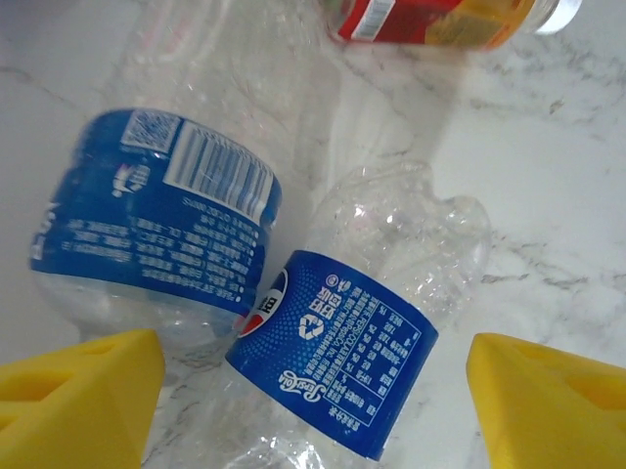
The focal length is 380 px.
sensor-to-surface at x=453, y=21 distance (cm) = 18
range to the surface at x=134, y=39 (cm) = 17
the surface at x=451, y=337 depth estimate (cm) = 17
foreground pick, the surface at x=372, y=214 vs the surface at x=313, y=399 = surface at x=313, y=399
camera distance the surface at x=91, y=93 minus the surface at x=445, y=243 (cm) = -3
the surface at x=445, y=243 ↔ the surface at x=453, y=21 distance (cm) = 11
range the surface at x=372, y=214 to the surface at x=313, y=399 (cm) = 10
